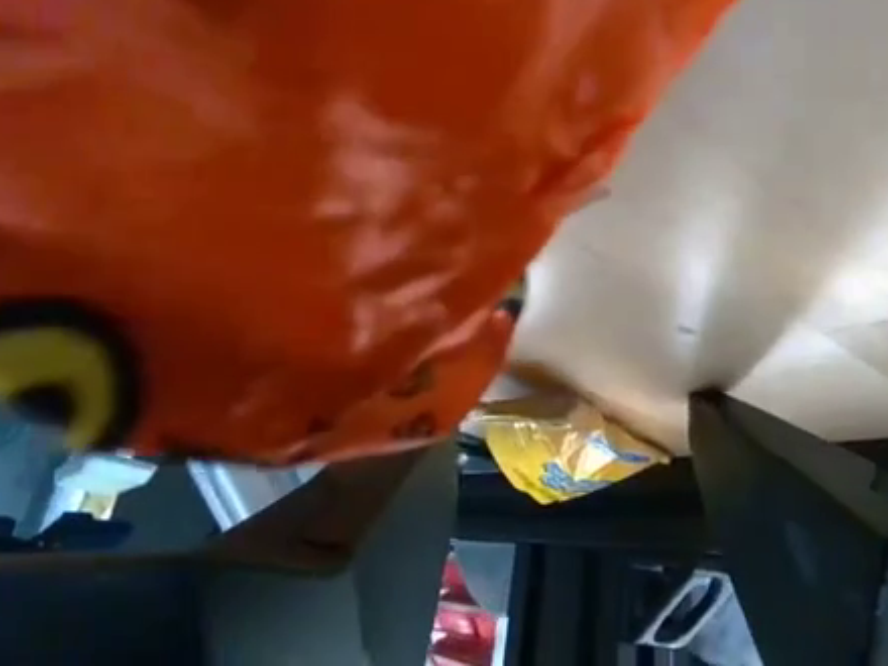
Input: Does the yellow wrapper seen at (566,455) fail to be nearer the camera than the orange wrapper seen at (275,182)?
Output: Yes.
Input: A person faces the camera. To push the yellow wrapper seen at (566,455) toward the orange wrapper seen at (275,182), which way should they slide it, their left or right?
Output: Right.
Input: Sweeping a sheet leftward across the whole view, which ends up covered last: the yellow wrapper seen at (566,455) or the orange wrapper seen at (275,182)?
Output: The orange wrapper.
Input: If the camera fired its flash, would the yellow wrapper seen at (566,455) catch less of that light than the orange wrapper seen at (275,182)?
Output: Yes.
